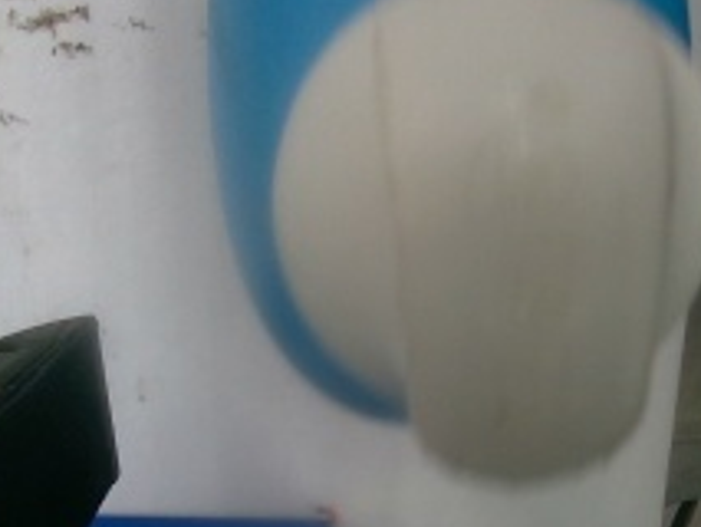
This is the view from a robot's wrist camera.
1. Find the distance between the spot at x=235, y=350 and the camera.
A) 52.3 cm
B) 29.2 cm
B
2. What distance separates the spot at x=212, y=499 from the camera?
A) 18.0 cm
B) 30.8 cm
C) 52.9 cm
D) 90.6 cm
B
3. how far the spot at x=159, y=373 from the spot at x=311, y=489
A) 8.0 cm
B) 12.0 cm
A
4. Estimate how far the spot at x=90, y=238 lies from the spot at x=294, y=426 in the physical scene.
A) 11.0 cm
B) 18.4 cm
A
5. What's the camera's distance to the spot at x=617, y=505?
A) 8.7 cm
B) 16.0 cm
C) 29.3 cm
C
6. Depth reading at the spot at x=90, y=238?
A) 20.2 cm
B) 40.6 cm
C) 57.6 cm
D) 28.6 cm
D
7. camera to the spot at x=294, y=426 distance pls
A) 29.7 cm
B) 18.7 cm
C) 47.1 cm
A
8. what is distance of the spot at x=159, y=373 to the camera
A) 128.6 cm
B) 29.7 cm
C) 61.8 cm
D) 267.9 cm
B
